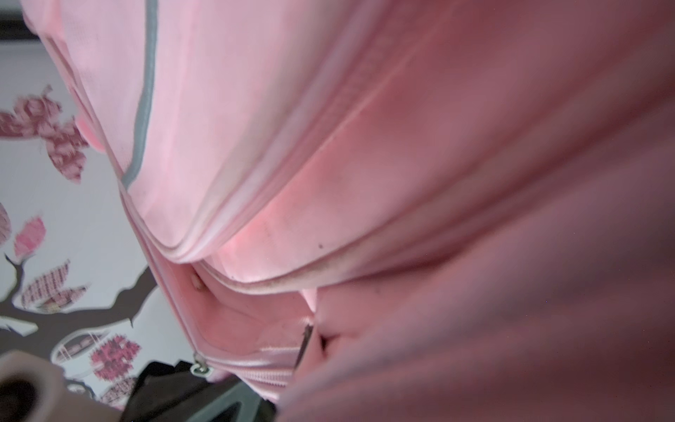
Depth of point (117, 338) minus depth of point (171, 368)? Answer in a sentence.
The camera's distance to point (117, 338) is greater than its distance to point (171, 368) by 34.4 cm.
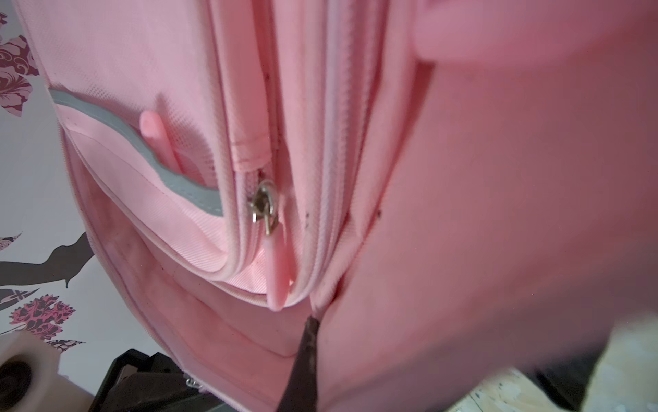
Depth of point (137, 357) minus depth of point (109, 75)? Answer in a sentence.
The camera's distance to point (137, 357) is greater than its distance to point (109, 75) by 6.5 cm.
